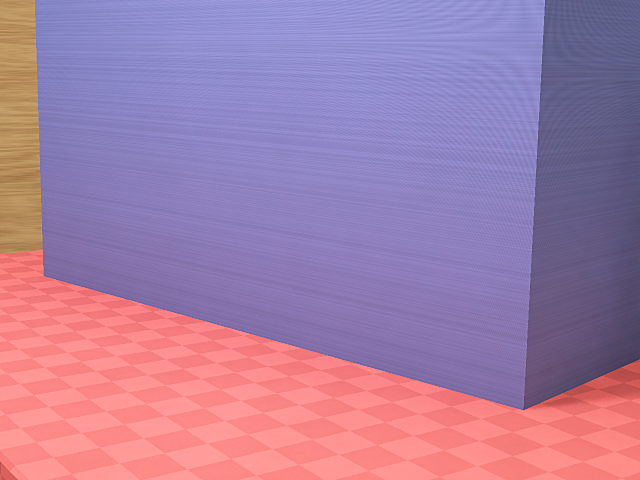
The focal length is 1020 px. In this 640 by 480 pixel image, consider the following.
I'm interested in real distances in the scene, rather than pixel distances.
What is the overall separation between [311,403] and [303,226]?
4.49 inches

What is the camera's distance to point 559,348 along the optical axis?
48.7 cm

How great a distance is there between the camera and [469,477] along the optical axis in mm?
393

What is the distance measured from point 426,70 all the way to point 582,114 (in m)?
0.075

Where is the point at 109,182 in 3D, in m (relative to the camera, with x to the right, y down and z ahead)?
(-0.138, -0.038, 0.669)

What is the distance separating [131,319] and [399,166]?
0.692 feet

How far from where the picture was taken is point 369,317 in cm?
52.8

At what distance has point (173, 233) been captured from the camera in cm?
63.0

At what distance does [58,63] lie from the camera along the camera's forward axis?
69.4 centimetres

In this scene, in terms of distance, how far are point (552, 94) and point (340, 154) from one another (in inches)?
4.77

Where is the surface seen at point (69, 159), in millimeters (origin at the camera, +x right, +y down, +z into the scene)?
(-171, -55, 698)

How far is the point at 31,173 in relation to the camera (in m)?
3.093

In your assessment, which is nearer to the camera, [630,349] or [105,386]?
[105,386]

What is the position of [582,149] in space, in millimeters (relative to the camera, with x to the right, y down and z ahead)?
(123, -42, 478)

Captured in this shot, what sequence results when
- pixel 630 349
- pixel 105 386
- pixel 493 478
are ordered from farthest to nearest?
pixel 630 349
pixel 105 386
pixel 493 478

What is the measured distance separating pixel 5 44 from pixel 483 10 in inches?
109.03

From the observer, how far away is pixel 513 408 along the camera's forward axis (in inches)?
18.60

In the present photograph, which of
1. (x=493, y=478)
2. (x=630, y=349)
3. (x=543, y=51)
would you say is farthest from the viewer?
(x=630, y=349)

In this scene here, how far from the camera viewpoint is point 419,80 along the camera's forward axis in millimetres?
488

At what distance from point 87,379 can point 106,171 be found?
202 millimetres

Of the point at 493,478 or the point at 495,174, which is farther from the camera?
the point at 495,174

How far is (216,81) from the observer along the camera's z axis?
0.587 meters
